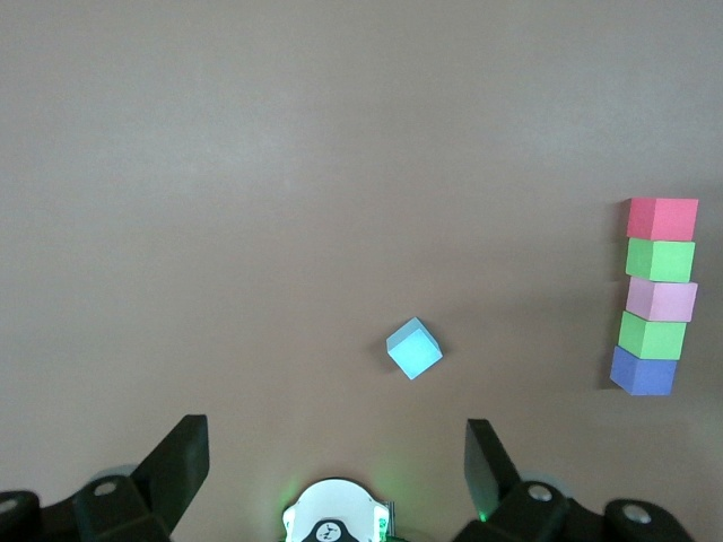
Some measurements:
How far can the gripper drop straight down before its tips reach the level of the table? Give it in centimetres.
approx. 53.3 cm

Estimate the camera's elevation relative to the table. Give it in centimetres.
approx. 68.3 cm

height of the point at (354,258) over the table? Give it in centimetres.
approx. 0.0 cm

